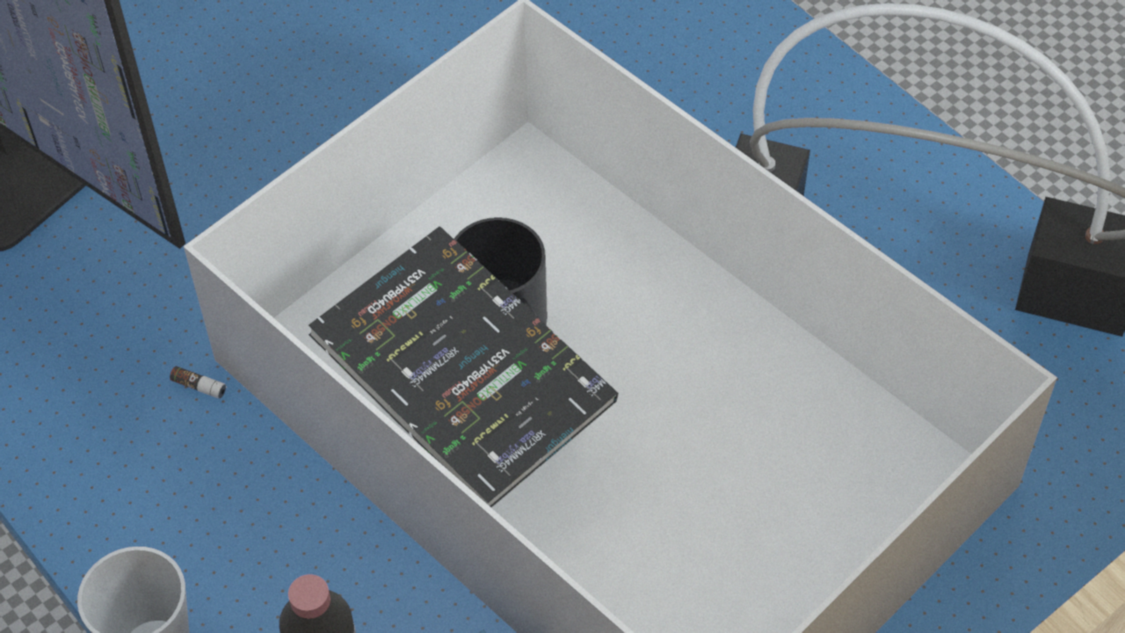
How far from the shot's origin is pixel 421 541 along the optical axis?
1675mm

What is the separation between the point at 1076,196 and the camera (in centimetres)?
309.8

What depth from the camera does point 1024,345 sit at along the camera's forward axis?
5.895ft

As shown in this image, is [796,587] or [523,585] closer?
[523,585]

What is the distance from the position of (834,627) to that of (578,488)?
0.290 m

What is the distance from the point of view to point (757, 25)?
202.8 cm

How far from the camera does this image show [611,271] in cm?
184.6

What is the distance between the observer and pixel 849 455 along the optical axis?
1.728 metres

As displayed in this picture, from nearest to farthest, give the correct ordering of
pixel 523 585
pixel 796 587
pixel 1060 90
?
pixel 523 585
pixel 796 587
pixel 1060 90

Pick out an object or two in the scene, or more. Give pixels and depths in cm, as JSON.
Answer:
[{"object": "book", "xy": [463, 366], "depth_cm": 165.4}]

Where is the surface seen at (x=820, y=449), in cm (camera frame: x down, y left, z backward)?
(11.6, -22.5, -173.2)

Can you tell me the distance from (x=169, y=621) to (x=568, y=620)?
1.011ft

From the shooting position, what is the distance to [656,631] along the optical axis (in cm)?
163.3

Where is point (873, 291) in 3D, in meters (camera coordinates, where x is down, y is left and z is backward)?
(-0.021, -0.263, -1.684)

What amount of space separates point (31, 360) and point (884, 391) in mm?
769

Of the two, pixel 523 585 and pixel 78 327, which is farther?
pixel 78 327

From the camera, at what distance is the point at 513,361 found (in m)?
1.660

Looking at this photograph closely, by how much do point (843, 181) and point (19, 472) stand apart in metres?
0.809
